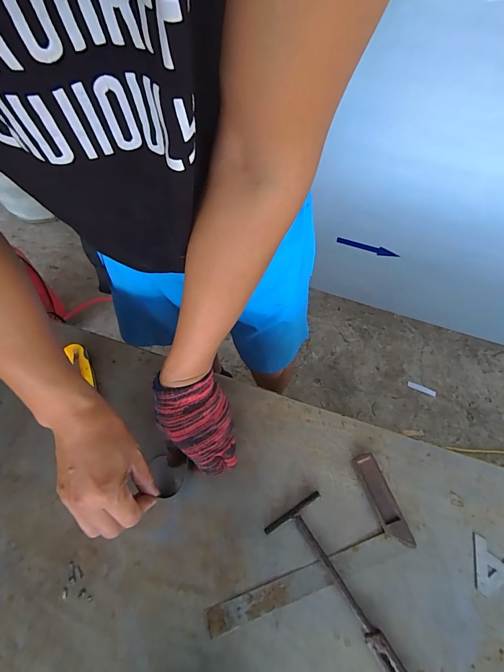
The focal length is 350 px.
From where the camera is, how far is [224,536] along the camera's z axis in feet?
1.364

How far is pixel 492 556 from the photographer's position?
0.406m

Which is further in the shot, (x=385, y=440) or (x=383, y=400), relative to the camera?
(x=383, y=400)

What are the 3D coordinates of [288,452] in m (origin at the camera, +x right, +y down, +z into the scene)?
(0.048, 0.155, 0.459)

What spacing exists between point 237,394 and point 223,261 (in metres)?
0.243

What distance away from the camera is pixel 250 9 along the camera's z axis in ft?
0.545

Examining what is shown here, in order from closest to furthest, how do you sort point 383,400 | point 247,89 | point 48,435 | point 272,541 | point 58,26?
point 58,26
point 247,89
point 272,541
point 48,435
point 383,400

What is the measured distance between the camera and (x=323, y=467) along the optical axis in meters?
0.451

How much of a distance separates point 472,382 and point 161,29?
1480mm

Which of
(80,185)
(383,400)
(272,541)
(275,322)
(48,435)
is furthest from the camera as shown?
(383,400)

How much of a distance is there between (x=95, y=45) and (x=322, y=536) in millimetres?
486

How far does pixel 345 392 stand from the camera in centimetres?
127.7

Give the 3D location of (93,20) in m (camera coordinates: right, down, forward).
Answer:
(-0.079, -0.157, 0.172)

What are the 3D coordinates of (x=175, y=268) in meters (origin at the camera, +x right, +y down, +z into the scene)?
(-0.086, -0.076, 0.389)

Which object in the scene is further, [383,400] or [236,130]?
[383,400]

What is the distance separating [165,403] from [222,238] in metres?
0.203

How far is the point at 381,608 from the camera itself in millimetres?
385

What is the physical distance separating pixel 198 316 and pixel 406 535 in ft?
1.156

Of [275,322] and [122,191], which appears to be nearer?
[122,191]

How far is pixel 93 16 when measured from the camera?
17.1cm

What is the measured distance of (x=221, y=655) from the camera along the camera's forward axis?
0.367m

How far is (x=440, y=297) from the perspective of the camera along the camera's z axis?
132.9 centimetres

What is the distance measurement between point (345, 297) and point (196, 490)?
1186mm
